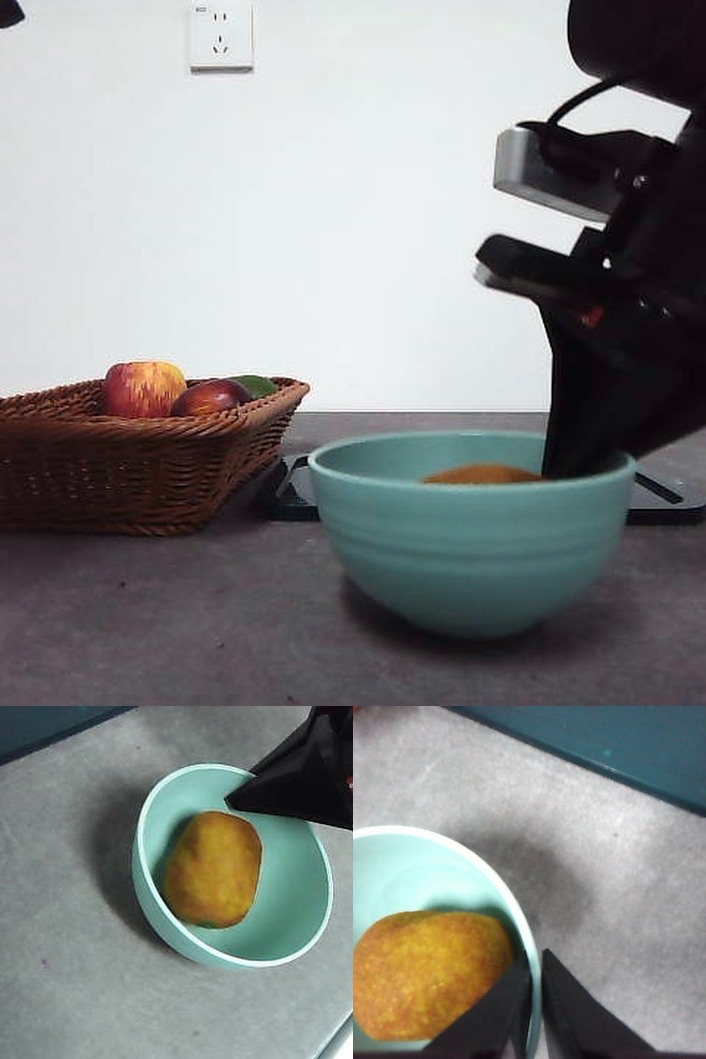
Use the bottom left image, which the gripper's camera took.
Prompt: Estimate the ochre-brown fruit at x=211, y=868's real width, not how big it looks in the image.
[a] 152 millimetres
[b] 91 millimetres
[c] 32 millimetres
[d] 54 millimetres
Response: d

